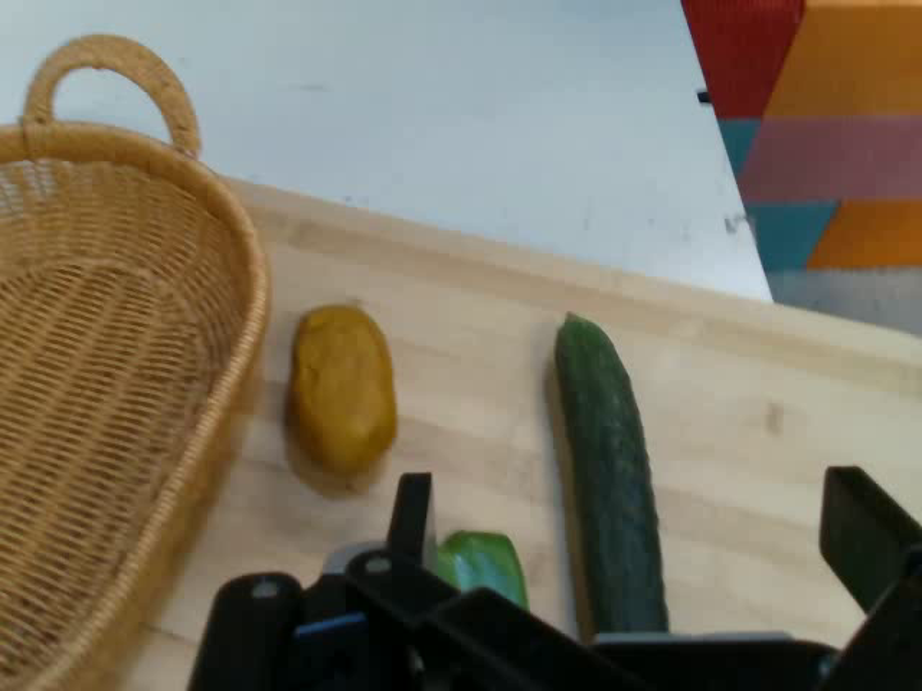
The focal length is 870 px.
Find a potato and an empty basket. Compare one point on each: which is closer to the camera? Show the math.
Potato: pixel (343, 387), depth: about 43.0 cm
Empty basket: pixel (114, 402), depth: about 47.8 cm
Comparison: 43.0 < 47.8
Answer: potato
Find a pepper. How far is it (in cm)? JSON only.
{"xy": [483, 565], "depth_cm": 40.6}
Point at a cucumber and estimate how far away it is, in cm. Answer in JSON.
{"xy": [612, 498], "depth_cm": 42.1}
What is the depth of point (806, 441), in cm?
48.2
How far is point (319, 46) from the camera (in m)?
0.693
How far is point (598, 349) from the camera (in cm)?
47.7
